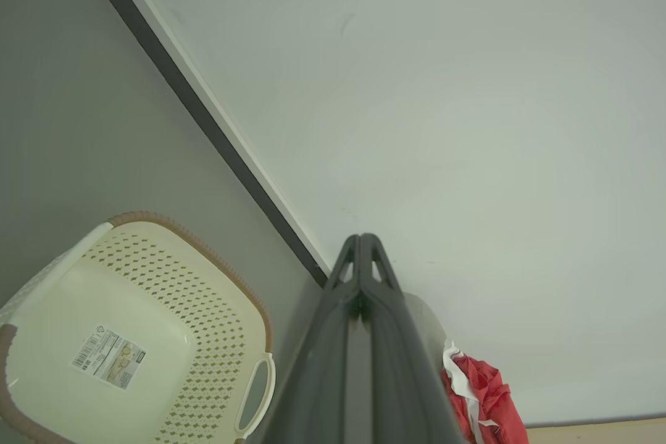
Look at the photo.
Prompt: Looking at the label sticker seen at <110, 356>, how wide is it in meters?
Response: 0.076 m

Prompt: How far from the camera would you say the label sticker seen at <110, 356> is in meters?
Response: 0.379 m

